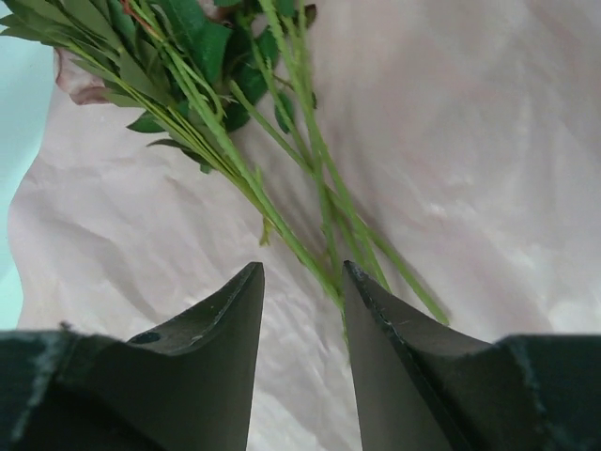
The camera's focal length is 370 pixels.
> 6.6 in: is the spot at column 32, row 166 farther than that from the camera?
Yes.
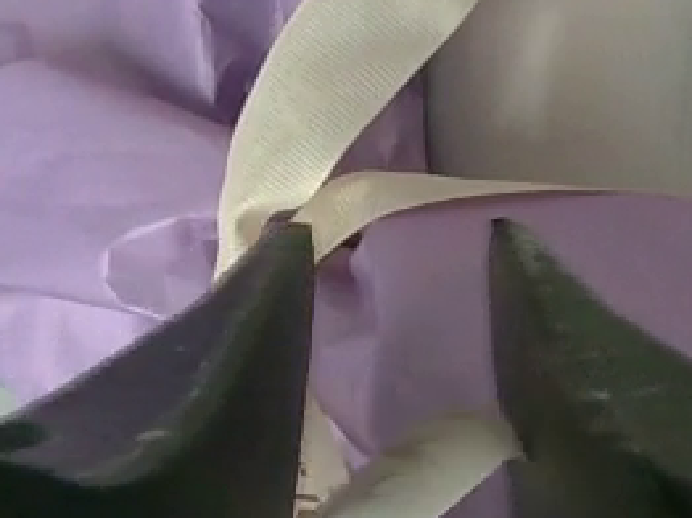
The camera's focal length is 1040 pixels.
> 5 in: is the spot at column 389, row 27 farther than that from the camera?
Yes.
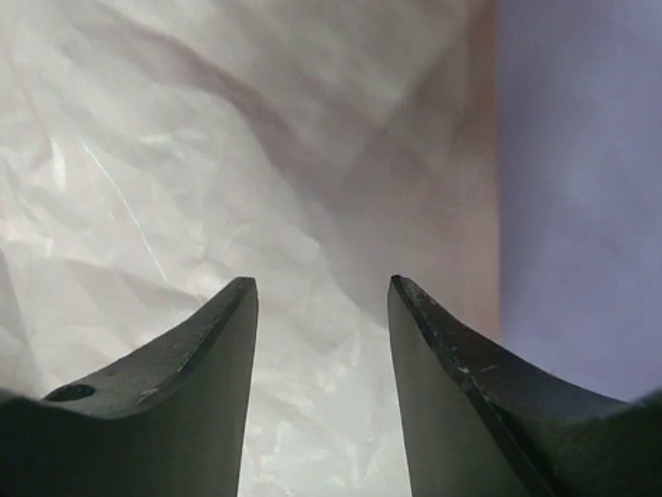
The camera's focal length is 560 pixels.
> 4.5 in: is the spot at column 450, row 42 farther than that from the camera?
Yes.
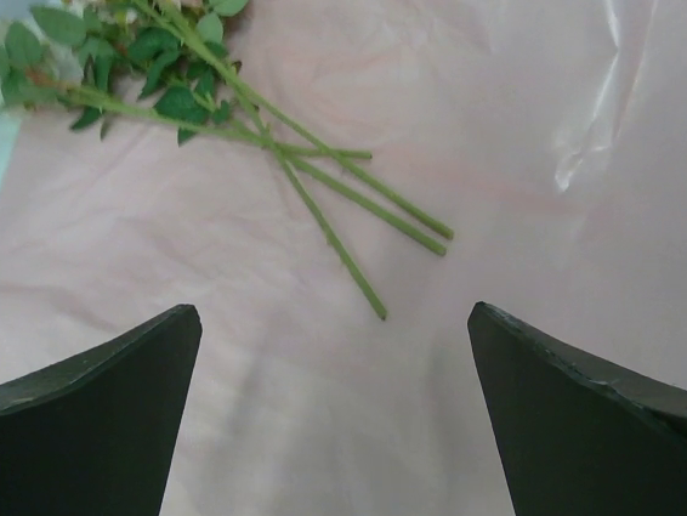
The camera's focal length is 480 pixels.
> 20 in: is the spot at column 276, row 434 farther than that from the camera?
No.
